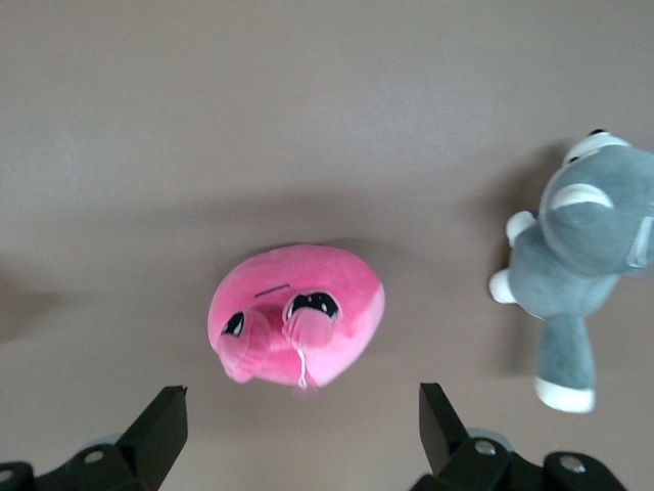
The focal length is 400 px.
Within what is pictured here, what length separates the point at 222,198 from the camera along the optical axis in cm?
47.3

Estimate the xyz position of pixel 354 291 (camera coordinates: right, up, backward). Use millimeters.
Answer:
(23, -42, -377)

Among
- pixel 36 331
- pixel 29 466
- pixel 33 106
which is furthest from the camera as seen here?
pixel 36 331

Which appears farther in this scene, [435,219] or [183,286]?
[183,286]

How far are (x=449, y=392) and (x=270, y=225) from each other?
31.7 centimetres

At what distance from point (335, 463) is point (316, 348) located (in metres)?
0.327

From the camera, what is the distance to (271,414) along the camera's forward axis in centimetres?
53.3

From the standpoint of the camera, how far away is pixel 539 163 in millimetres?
449

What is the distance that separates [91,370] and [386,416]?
403 millimetres

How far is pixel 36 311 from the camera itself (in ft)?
1.685

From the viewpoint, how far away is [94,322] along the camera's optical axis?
51.4cm

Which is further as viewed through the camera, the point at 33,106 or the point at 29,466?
the point at 33,106

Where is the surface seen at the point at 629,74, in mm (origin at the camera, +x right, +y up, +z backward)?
(326, 187, -425)

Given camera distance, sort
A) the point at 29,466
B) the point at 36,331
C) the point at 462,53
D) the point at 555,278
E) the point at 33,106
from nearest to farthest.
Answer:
the point at 29,466 < the point at 555,278 < the point at 462,53 < the point at 33,106 < the point at 36,331

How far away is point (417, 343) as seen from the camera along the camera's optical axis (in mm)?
503

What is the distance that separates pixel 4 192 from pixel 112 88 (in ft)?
0.629

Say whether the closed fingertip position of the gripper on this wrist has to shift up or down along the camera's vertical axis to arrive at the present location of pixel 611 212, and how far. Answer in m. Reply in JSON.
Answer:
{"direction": "up", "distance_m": 0.088}

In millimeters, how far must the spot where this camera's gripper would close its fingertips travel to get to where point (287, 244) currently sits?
328

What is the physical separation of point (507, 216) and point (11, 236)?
2.001ft

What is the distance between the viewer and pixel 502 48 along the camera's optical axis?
1.394 feet

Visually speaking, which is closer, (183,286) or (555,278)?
(555,278)

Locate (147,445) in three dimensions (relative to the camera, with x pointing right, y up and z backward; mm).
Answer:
(-54, -59, -117)

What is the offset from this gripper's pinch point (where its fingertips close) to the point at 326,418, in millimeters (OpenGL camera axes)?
(7, -172, -368)

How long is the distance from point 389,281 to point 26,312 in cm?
47.6

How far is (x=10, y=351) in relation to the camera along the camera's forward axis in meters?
0.528

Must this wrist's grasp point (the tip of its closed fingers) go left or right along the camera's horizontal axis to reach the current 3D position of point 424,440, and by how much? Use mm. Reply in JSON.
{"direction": "right", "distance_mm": 46}

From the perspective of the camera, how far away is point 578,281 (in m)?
0.379
